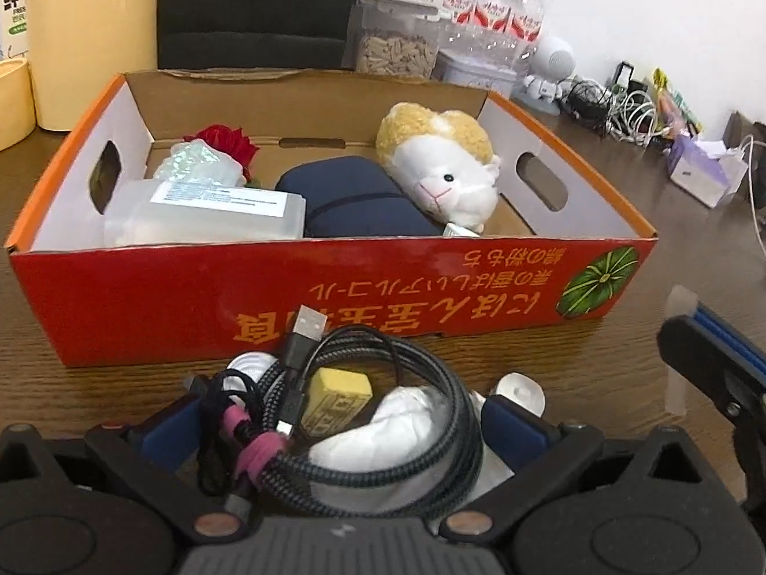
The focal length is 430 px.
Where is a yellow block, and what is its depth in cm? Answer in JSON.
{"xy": [339, 395], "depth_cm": 15.0}
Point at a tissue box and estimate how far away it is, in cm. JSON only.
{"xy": [705, 169], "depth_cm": 48.4}
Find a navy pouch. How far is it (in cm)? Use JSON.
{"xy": [358, 201], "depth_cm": 23.7}
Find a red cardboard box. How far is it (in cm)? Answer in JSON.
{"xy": [324, 282], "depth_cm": 16.5}
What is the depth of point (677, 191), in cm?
50.3
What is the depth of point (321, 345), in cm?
16.3
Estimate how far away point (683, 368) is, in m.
0.112
